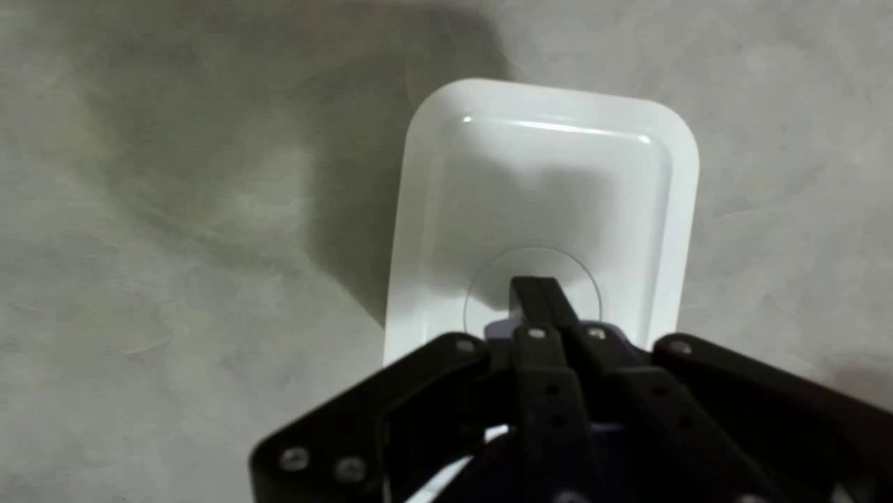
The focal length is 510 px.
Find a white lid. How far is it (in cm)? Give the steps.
Pixel: (540, 196)
Opposite edges: (395, 217), (688, 249)
Size in the image = √((688 − 395)² + (249 − 217)²) = 295 px
Actual size ≈ 10.5 cm
Distance from the camera = focal length × actual size ÷ size in the image = 510 × 10.5 ÷ 295 = 18.2 cm
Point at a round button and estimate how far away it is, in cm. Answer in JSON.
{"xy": [533, 263], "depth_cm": 18.2}
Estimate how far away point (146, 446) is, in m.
0.354
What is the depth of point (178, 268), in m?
0.337
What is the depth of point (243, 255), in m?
0.339
